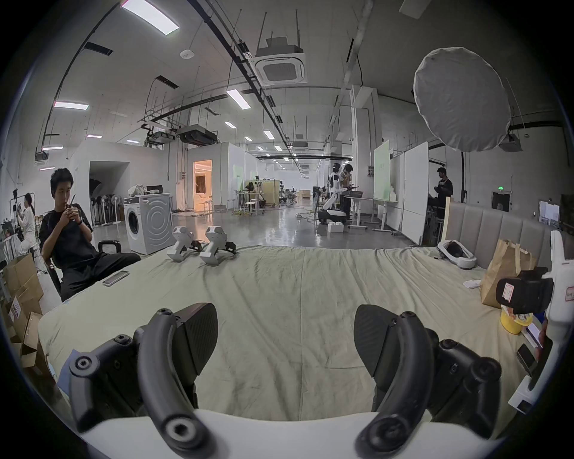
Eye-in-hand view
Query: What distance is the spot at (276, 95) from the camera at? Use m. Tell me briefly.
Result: Around 5.16 metres.
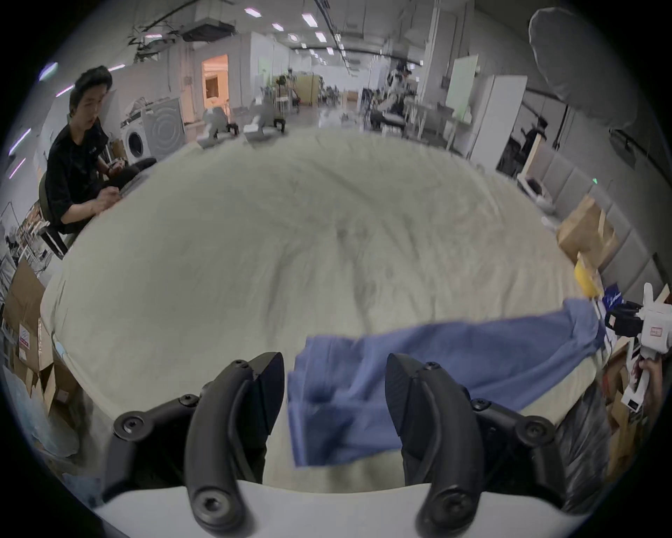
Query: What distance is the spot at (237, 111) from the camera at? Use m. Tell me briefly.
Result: Around 4.35 metres.
